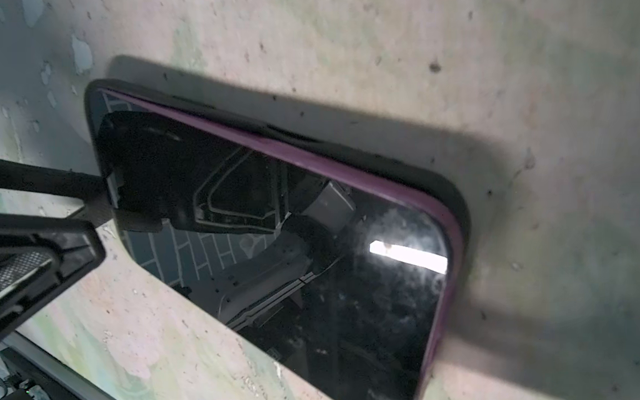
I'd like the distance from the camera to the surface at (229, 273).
around 13.8 cm
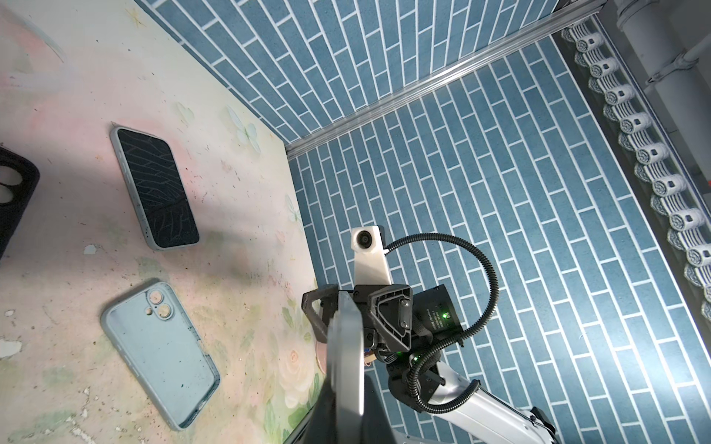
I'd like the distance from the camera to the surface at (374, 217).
around 78.5 cm
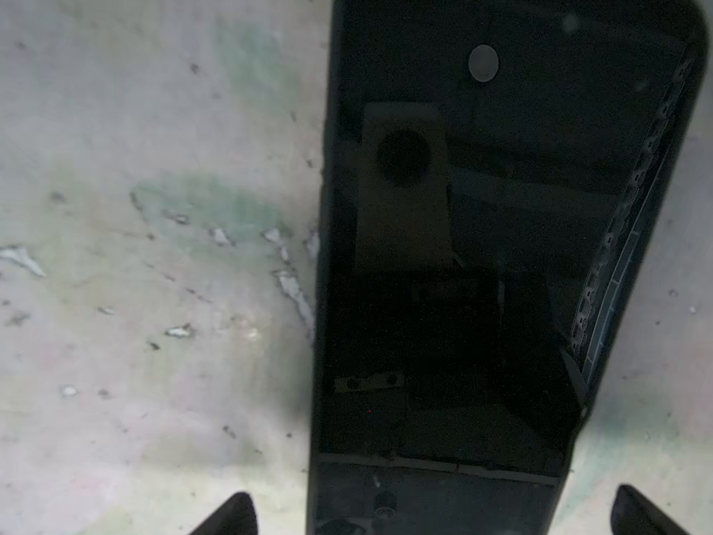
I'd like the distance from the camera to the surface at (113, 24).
around 8.8 cm
